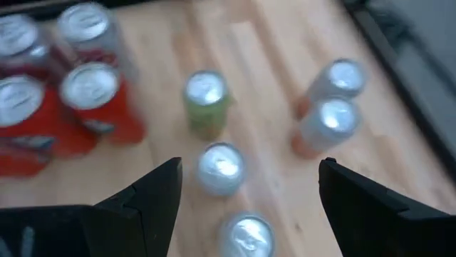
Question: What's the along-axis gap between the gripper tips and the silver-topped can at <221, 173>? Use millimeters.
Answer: 135

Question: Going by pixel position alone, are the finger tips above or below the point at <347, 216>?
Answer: above

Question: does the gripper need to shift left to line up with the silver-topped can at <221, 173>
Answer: yes

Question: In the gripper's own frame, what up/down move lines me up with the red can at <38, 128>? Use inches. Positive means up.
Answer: -1.1

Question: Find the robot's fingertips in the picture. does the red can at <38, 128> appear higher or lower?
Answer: higher

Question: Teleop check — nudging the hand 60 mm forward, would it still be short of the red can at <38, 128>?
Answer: yes

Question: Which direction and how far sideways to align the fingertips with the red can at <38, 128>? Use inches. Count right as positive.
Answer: -8.5

